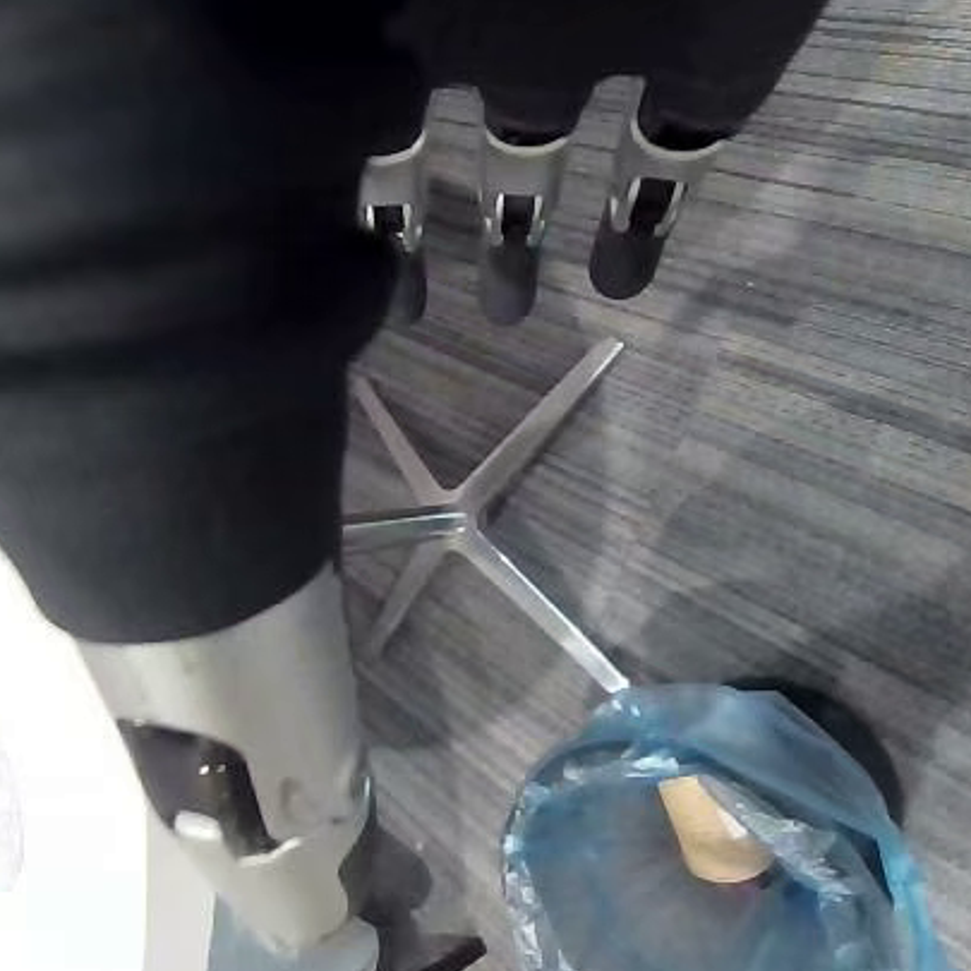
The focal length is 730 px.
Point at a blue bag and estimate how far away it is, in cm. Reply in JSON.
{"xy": [588, 866], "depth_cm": 50.6}
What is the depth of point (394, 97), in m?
0.053
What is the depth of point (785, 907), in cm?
51.3
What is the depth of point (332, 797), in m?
0.073
